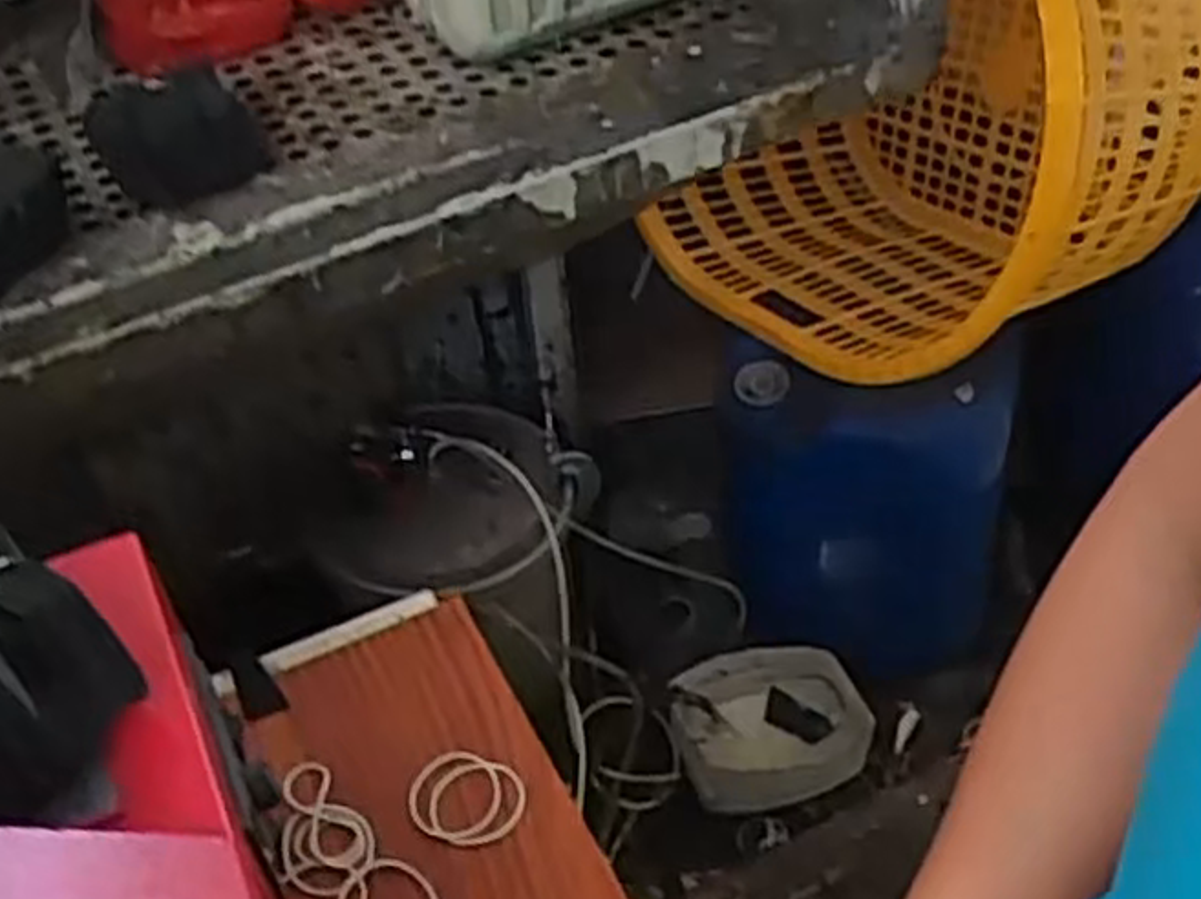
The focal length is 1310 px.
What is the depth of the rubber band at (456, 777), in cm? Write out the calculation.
Opposite edges: (406, 799), (527, 799)
Real size: about 6.0 cm
Apparent size = 527 - 406 = 121 px
Distance from the camera = focal length * real size / apparent size = 1310 * 6.0 / 121 = 65.0 cm
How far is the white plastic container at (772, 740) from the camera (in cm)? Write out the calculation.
Opposite edges: (670, 725), (875, 725)
Real size: about 22.4 cm
Apparent size = 875 - 670 = 205 px
Distance from the camera = focal length * real size / apparent size = 1310 * 22.4 / 205 = 143.1 cm
